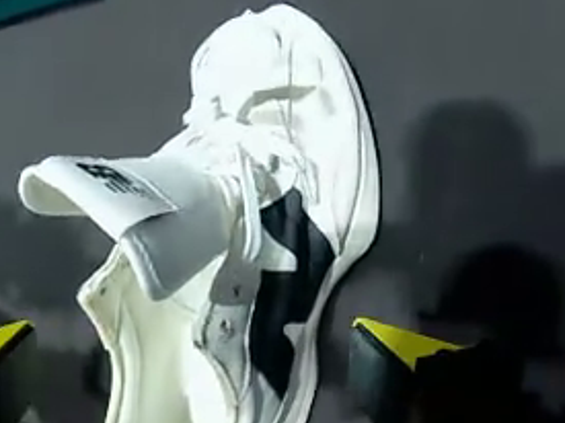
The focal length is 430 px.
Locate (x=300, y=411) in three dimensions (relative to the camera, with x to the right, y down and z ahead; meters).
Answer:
(0.015, 0.119, 0.241)

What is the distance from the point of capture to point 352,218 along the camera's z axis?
0.23m

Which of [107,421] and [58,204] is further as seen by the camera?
[107,421]

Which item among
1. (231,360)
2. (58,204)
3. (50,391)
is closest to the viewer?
(58,204)

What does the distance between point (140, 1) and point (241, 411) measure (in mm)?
344

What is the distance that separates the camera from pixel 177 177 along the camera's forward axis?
0.499ft

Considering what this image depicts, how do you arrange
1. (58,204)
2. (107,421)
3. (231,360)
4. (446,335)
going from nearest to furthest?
(58,204)
(231,360)
(107,421)
(446,335)

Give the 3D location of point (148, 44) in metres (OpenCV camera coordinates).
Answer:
(-0.110, -0.142, 0.336)

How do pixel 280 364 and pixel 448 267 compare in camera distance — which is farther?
pixel 448 267

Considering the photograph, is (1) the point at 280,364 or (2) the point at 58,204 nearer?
(2) the point at 58,204

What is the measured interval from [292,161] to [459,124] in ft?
0.34

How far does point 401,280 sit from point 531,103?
4.91 inches

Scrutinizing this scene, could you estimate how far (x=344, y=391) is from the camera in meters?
0.24

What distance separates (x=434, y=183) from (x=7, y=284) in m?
0.41

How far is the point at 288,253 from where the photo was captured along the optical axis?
0.20 meters

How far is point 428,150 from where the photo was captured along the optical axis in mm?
240

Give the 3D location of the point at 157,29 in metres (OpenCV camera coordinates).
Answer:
(-0.102, -0.154, 0.335)

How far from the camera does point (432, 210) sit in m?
0.24

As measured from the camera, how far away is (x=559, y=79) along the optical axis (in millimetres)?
208

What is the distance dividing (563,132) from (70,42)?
435mm

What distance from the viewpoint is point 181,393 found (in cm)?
22.1

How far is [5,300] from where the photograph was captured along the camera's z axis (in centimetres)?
39.1

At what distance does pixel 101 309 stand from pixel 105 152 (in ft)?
0.66
